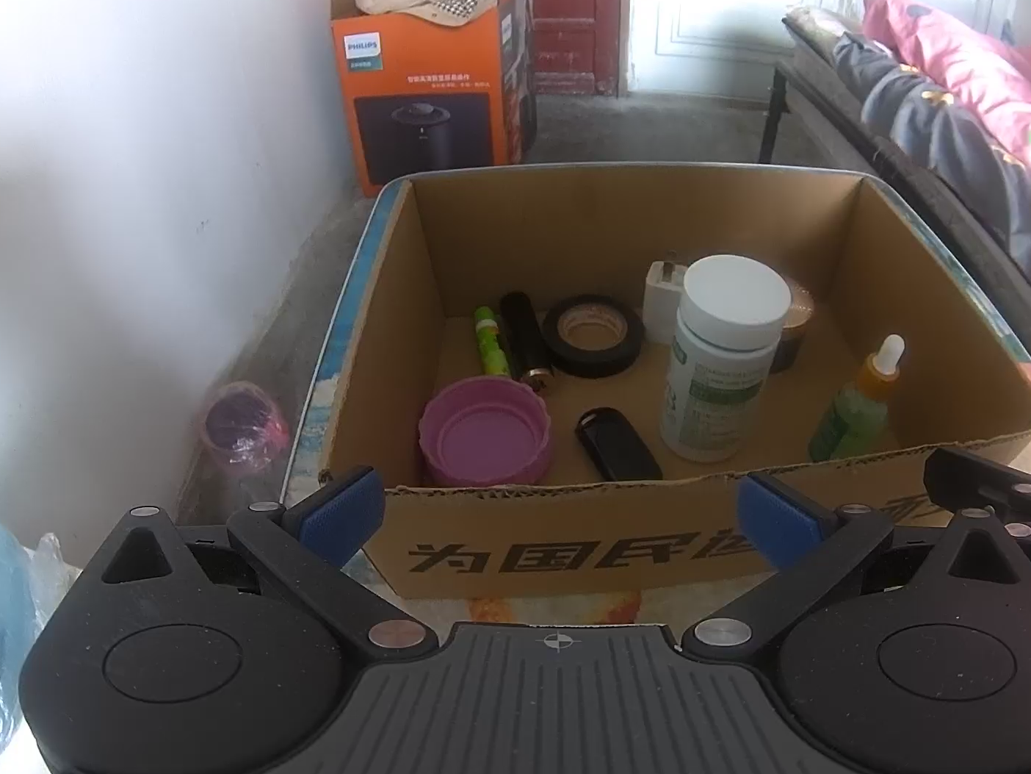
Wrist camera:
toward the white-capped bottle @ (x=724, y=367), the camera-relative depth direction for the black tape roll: closer
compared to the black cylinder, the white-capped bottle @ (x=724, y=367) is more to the right in this shot.
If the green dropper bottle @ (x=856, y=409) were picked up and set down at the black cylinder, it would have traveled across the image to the left.
